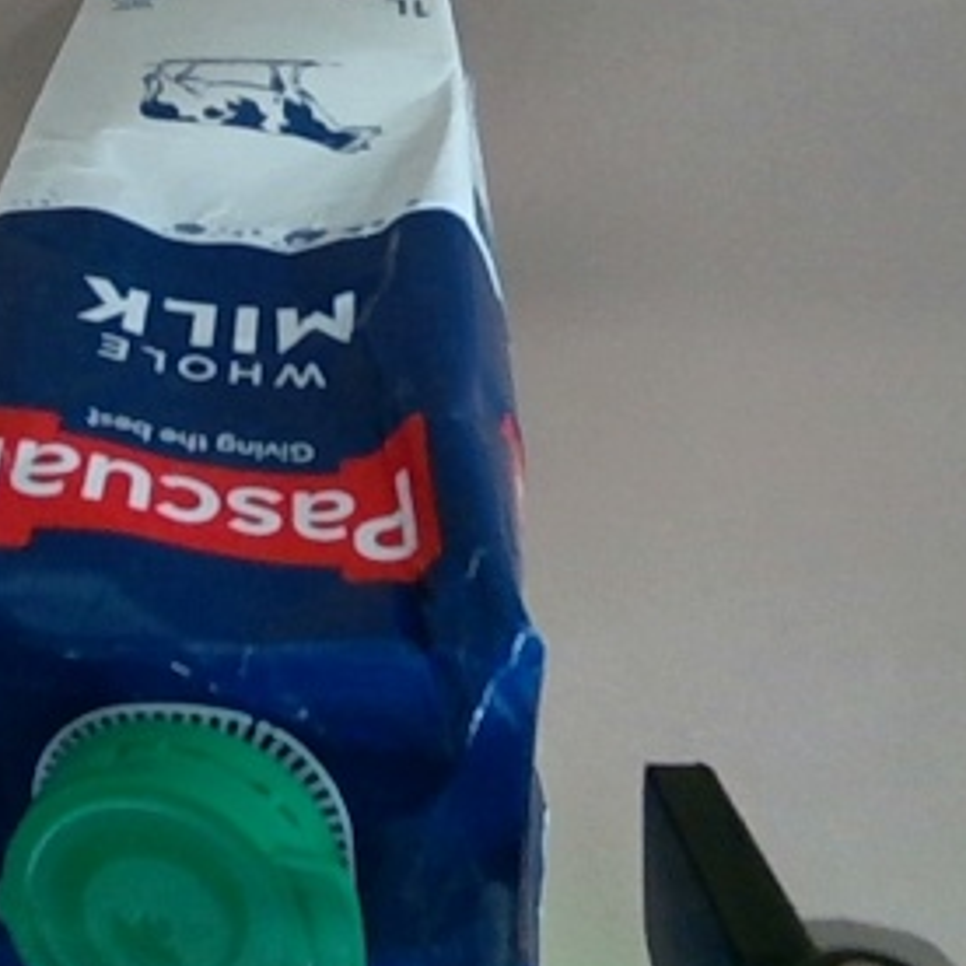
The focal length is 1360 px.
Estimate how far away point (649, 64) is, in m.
0.298
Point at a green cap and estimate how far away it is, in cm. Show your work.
Position in the image: (173, 901)
Edge pixels: (1, 883), (351, 883)
Size in the image = 351 - 1 = 350 px
Actual size: about 3.2 cm
Distance from the camera = focal length * actual size / size in the image = 1360 * 3.2 / 350 = 12.4 cm
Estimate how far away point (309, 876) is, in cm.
11.8
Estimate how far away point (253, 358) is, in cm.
17.0
